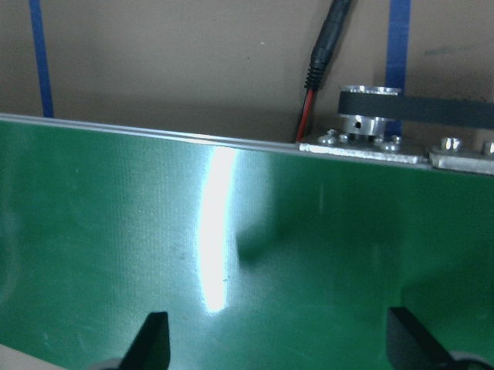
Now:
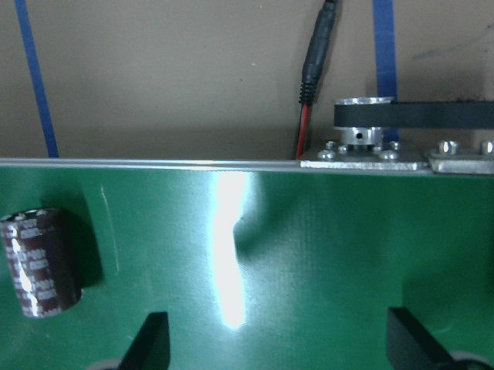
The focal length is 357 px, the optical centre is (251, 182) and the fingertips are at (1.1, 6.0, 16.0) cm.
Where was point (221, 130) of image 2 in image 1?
[222, 108]
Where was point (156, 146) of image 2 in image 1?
[154, 119]
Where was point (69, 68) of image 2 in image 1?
[73, 28]
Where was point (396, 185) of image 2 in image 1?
[394, 177]
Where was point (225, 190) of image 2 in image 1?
[221, 167]
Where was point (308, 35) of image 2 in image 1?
[321, 18]
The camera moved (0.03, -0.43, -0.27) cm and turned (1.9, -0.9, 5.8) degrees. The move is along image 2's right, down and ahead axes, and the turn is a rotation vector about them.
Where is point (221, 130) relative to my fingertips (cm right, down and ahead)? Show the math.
In image 1: (222, 108)
Lens distortion: small
With the camera's turn undone = (222, 108) rotated by (-1.9, 0.9, -5.8) degrees = (221, 123)
Shift in y = 123 − 130 = -7 px, too small to triangulate
Depth ≈ 23.2 cm
Right of the camera = (x − centre x) × depth ÷ focal length = (221 − 251) × 23.2 ÷ 357 = -1.9 cm
Down from the camera = (y − centre y) × depth ÷ focal length = (130 − 182) × 23.2 ÷ 357 = -3.4 cm
From the fingertips = (right, down, depth) − fingertips = (-1.9, -3.4, 23.2) − (1.1, 6.0, 16.0) = (-3.0, -9.4, 7.2) cm
Between the fingers? no
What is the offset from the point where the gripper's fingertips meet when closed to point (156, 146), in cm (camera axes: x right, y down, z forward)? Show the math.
In image 1: (154, 119)
Lens distortion: small
With the camera's turn undone = (154, 119) rotated by (-1.9, 0.9, -5.8) degrees = (155, 141)
Shift in y = 141 − 146 = -5 px, too small to triangulate
Depth ≈ 25.0 cm
Right of the camera = (x − centre x) × depth ÷ focal length = (156 − 251) × 25.0 ÷ 357 = -6.7 cm
Down from the camera = (y − centre y) × depth ÷ focal length = (146 − 182) × 25.0 ÷ 357 = -2.5 cm
From the fingertips = (right, down, depth) − fingertips = (-6.7, -2.5, 25.0) − (1.1, 6.0, 16.0) = (-7.8, -8.5, 9.0) cm
Between the fingers? no
